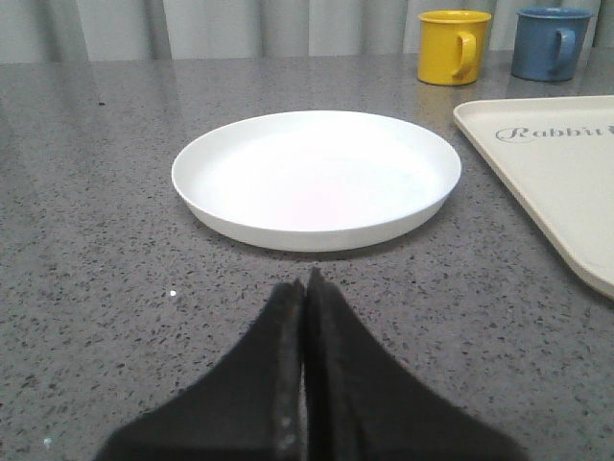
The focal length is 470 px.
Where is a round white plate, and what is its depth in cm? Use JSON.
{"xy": [312, 180], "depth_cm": 32.6}
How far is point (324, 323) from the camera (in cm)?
9.5
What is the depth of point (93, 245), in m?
0.264
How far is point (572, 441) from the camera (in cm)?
15.2
